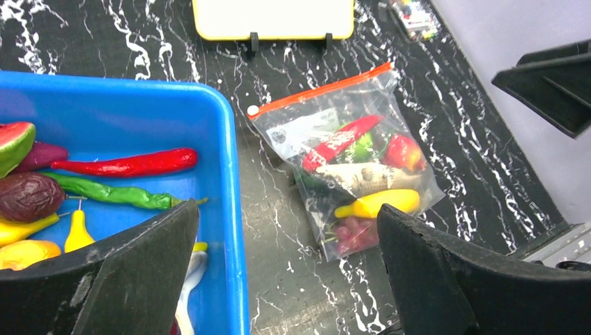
Depth estimate for the spot at pixel (x=582, y=97), please. Measure in centimeters. Just the number. 22.9
For the spot at pixel (x=559, y=54) and the spot at pixel (x=447, y=292), how much farther from the camera is the first? Measure in centimeters. Just the number. 21.9
In this image, is the spot at pixel (x=35, y=103) over 70cm away from the camera? Return a boolean. false
